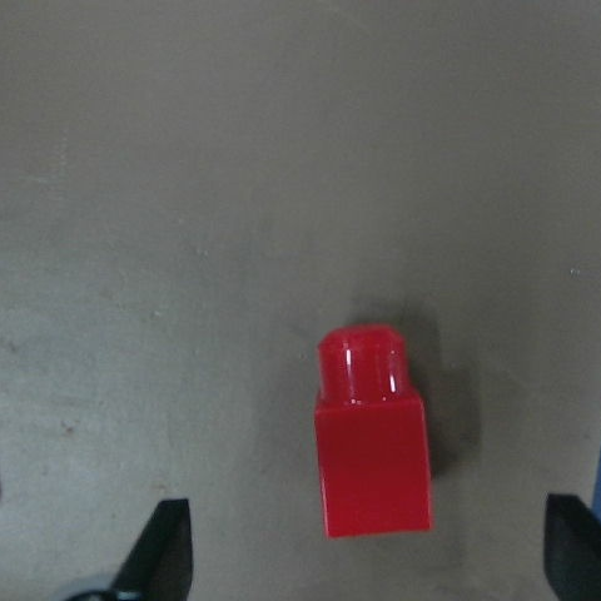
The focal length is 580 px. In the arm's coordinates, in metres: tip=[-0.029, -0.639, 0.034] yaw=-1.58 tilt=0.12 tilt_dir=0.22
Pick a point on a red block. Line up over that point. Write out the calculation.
Red block: at (371, 412)
Spot straight below the gripper: (364, 505)
Gap right in the image ≈ 0.003 m
Gap up in the image ≈ 0.026 m
Image right, in the arm's axes = (cos(yaw), sin(yaw)) = (cos(-1.58), sin(-1.58)) = (-0.009, -1.000)
Image up, in the arm's axes = (-sin(yaw), cos(yaw)) = (1.000, -0.009)
Move = gap right × image right + gap up × image up = 0.003 × (-0.009, -1.000) + 0.026 × (1.000, -0.009) = (0.026, -0.003) m
Goal = tip + move = (-0.029, -0.639) + (0.026, -0.003) = (-0.003, -0.642) m
Length of the move = √(0.026² + (-0.003)²) = 0.026 m
Lined up to begin with (within 0.02 m)? 0.026 ≥ 0.02, so no
